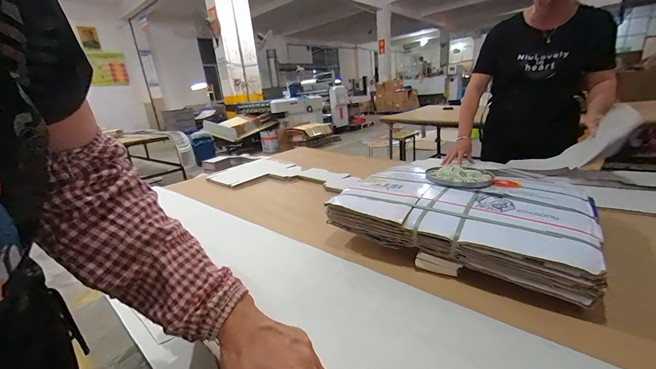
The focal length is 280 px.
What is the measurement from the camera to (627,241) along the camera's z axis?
60.9cm

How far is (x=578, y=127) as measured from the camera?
124.4cm

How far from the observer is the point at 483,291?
1.653 feet

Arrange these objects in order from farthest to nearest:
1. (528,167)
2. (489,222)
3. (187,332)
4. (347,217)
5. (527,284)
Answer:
(528,167) > (347,217) > (489,222) > (527,284) > (187,332)

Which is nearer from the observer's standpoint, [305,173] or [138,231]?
[138,231]

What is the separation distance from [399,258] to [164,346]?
1.460 ft

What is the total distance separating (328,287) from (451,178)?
43.0 centimetres

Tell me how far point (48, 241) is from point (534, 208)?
29.02 inches

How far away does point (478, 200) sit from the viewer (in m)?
0.63

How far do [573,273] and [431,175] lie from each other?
1.299ft

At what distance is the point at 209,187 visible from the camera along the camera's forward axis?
136.2cm

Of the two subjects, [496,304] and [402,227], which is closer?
[496,304]

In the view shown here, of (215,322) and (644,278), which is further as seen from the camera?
(644,278)

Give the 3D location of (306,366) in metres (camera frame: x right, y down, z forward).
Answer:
(-0.021, 0.175, 0.271)

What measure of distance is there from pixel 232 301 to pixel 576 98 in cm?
145.3

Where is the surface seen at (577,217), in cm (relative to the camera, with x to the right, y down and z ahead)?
(47.0, 6.3, 52.8)

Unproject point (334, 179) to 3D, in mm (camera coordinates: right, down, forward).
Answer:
(28, -22, 1216)

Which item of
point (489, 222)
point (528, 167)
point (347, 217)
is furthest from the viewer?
point (528, 167)

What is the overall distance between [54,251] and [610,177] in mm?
1324

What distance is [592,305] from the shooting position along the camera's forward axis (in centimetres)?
41.8

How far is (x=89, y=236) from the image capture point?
0.27m

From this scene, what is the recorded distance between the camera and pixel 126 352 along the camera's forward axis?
4.194 ft

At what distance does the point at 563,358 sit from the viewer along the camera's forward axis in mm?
361
